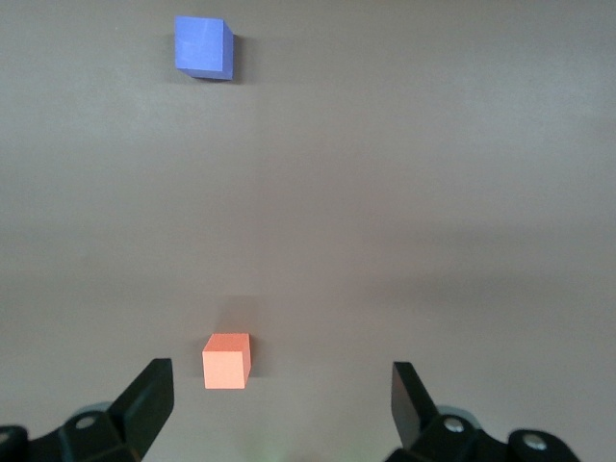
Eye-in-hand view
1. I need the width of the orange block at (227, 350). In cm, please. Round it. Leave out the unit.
7
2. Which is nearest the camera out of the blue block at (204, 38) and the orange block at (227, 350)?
blue block
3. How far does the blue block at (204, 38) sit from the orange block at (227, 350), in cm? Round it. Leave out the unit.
43
